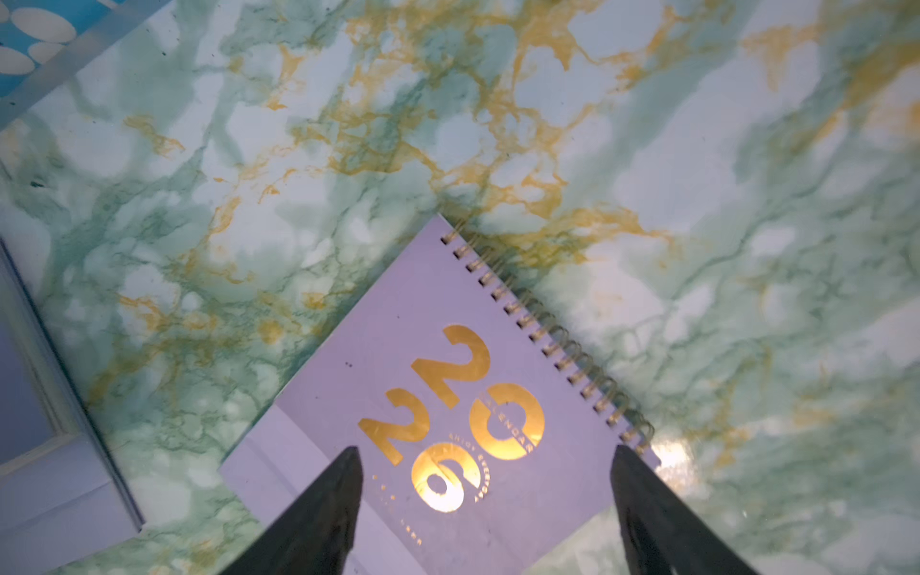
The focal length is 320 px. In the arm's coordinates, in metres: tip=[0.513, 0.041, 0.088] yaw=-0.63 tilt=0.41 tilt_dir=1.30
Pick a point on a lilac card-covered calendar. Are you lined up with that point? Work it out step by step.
Lilac card-covered calendar: pixel (448, 378)
Going straight down, the gripper lands at: (499, 380)
Gap right in the picture ~ -0.026 m
Gap up in the picture ~ 0.000 m
Picture right, in the arm's axes = (cos(yaw), sin(yaw)) = (cos(-0.63), sin(-0.63)) = (0.808, -0.589)
Picture up, in the arm's axes = (-sin(yaw), cos(yaw)) = (0.589, 0.808)
Move = gap right * picture right + gap up * picture up = -0.026 * (0.808, -0.589) + 0.000 * (0.589, 0.808) = (-0.021, 0.015) m
Goal = tip + move = (0.513, 0.041) + (-0.021, 0.015) = (0.492, 0.056) m
Length of the move = sqrt((-0.021)**2 + 0.015**2) = 0.026 m
Lined up (within 0.02 m)? 0.026 >= 0.02, so no
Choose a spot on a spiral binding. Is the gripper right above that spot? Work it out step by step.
Spiral binding: pixel (589, 372)
Going straight down, the gripper lands at: (499, 380)
Gap right in the picture ~ 0.044 m
Gap up in the picture ~ 0.005 m
Picture right, in the arm's axes = (cos(yaw), sin(yaw)) = (cos(-0.63), sin(-0.63)) = (0.808, -0.589)
Picture up, in the arm's axes = (-sin(yaw), cos(yaw)) = (0.589, 0.808)
Move = gap right * picture right + gap up * picture up = 0.044 * (0.808, -0.589) + 0.005 * (0.589, 0.808) = (0.038, -0.022) m
Goal = tip + move = (0.513, 0.041) + (0.038, -0.022) = (0.551, 0.019) m
Length of the move = sqrt(0.038**2 + (-0.022)**2) = 0.044 m
Lined up (within 0.02 m)? 0.044 >= 0.02, so no
